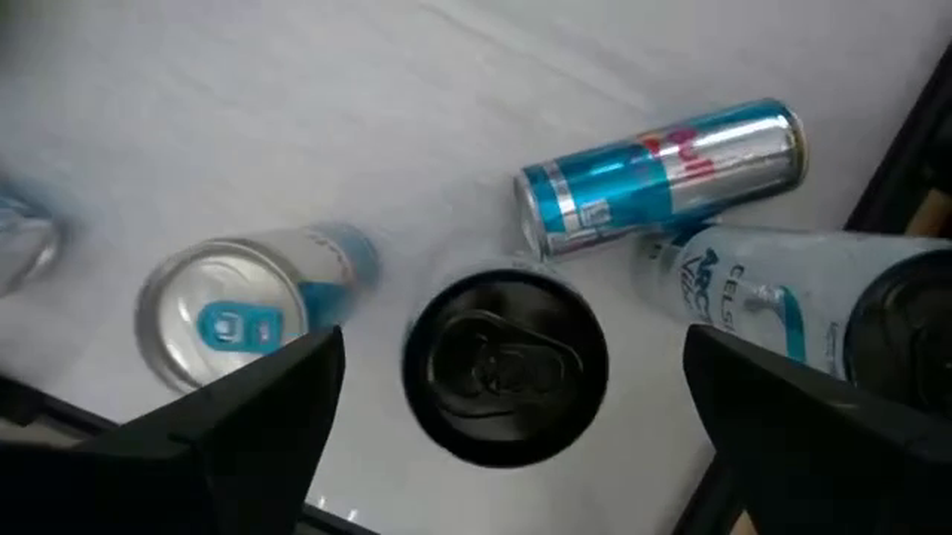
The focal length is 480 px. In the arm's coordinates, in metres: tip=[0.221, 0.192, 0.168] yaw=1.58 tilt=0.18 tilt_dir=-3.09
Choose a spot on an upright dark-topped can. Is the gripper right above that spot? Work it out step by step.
Upright dark-topped can: pixel (509, 361)
Going straight down, the gripper lands at: (515, 325)
Gap right in the picture ≈ -0.002 m
Gap up in the picture ≈ -0.009 m
Picture right, in the arm's axes = (cos(yaw), sin(yaw)) = (cos(1.58), sin(1.58)) = (-0.009, 1.000)
Picture up, in the arm's axes = (-sin(yaw), cos(yaw)) = (-1.000, -0.009)
Move = gap right · picture right + gap up · picture up = -0.002 · (-0.009, 1.000) + (-0.009) · (-1.000, -0.009) = (0.009, -0.002) m
New position = tip + move = (0.221, 0.192) + (0.009, -0.002) = (0.230, 0.190) m
Length of the move = √(0.009² + (-0.002)²) = 0.009 m
Lined up (within 0.02 m)? 0.009 < 0.02, so yes
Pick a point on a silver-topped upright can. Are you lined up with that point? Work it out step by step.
Silver-topped upright can: pixel (223, 321)
Going straight down, the gripper lands at: (515, 325)
Gap right in the picture ≈ -0.089 m
Gap up in the picture ≈ -0.005 m
Picture right, in the arm's axes = (cos(yaw), sin(yaw)) = (cos(1.58), sin(1.58)) = (-0.009, 1.000)
Picture up, in the arm's axes = (-sin(yaw), cos(yaw)) = (-1.000, -0.009)
Move = gap right · picture right + gap up · picture up = -0.089 · (-0.009, 1.000) + (-0.005) · (-1.000, -0.009) = (0.006, -0.089) m
New position = tip + move = (0.221, 0.192) + (0.006, -0.089) = (0.227, 0.103) m
Length of the move = √(0.006² + (-0.089)²) = 0.089 m
Lined up (within 0.02 m)? 0.089 ≥ 0.02, so no
